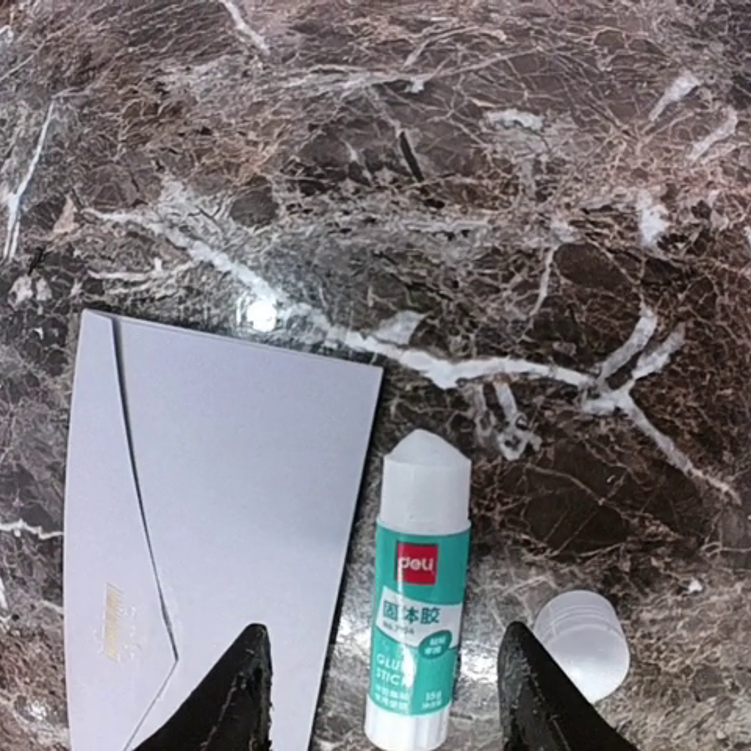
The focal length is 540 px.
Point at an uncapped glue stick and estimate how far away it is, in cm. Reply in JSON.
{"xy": [420, 610], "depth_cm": 11.8}
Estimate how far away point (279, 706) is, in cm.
15.1
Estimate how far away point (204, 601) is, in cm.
15.7
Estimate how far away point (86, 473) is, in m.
0.17
